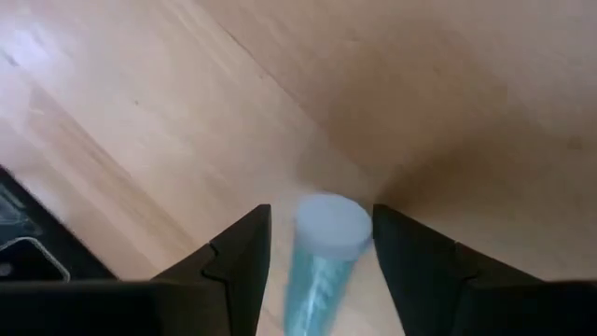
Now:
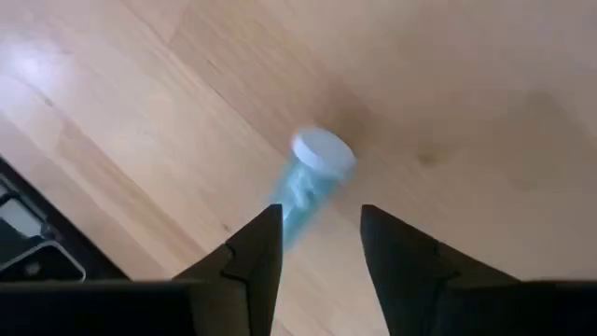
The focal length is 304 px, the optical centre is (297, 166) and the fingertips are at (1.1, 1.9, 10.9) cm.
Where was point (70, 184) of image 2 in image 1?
[48, 168]
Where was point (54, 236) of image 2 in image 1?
[33, 230]
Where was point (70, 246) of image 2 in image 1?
[50, 244]
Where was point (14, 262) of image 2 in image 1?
out of view
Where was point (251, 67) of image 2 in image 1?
out of view
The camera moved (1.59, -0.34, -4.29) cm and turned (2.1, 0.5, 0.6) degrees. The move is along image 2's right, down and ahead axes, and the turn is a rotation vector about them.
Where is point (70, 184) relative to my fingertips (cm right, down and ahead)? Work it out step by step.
Same point in image 1: (48, 168)
Lens distortion: small
Corrected for the turn = (48, 168) rotated by (-2.1, -0.5, -0.6) degrees = (43, 182)
Disparity in x = 43 - 70 = -27 px
Pixels from centre = 43 - 297 = -254 px
Depth = (focal length * move right - pixels from centre * move ahead) / disparity = (304 * 1.59 - (-254) * (-4.29)) / (-27) = (483.36 - 1089.66) / (-27) = -606.3 / (-27) = 22.5 cm
Right of the camera ~ -17.0 cm
Down from the camera ~ 1.4 cm
Offset = (right, down, depth) - fingertips = (-17.0, 1.4, 22.5) - (1.1, 1.9, 10.9) = (-18.1, -0.5, 11.6) cm
Would the fingertips close on that exact spot? no
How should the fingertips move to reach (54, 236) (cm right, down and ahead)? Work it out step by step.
Same point in image 1: (33, 230)
Lens distortion: small
Corrected for the turn = (33, 230) rotated by (-2.1, -0.5, -0.6) degrees = (27, 245)
Disparity in x = 27 - 54 = -27 px
Pixels from centre = 27 - 297 = -270 px
Depth = (focal length * move right - pixels from centre * move ahead) / disparity = (304 * 1.59 - (-270) * (-4.29)) / (-27) = (483.36 - 1158.3) / (-27) = -674.94 / (-27) = 25.0 cm
Right of the camera ~ -20.2 cm
Down from the camera ~ 5.9 cm
Offset = (right, down, depth) - fingertips = (-20.2, 5.9, 25.0) - (1.1, 1.9, 10.9) = (-21.3, 4.0, 14.1) cm
Would the fingertips close on that exact spot? no
